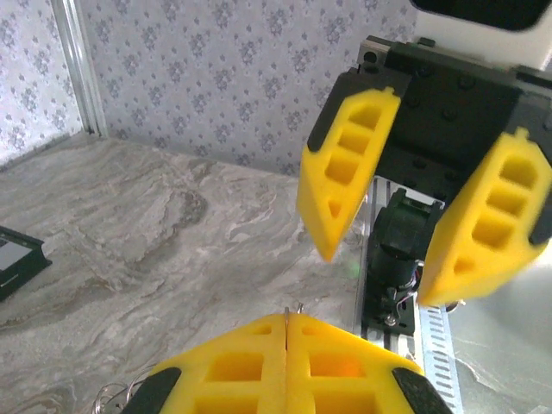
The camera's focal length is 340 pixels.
* **camera depth of point <325, 138>:** 4.9 inches
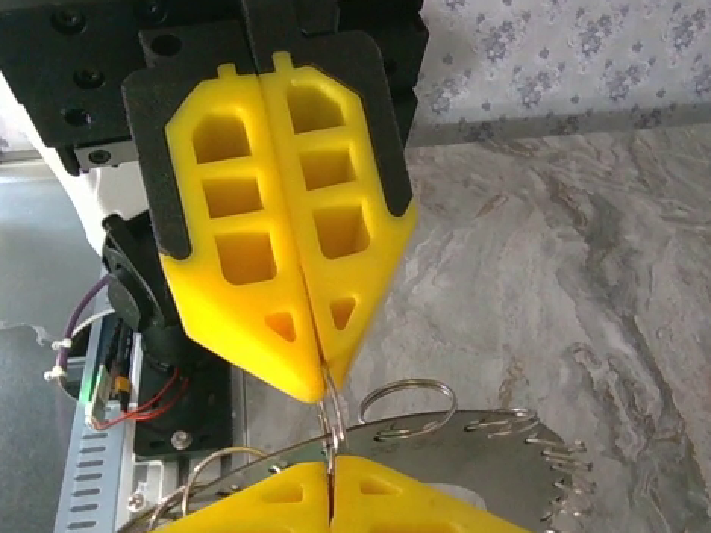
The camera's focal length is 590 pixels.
* **camera depth of point <287, 44>:** 4.7 inches
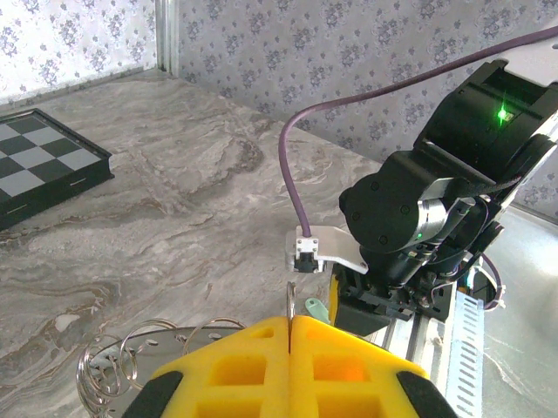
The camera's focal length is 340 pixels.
* **camera depth of point <191, 313>:** 15.0 inches
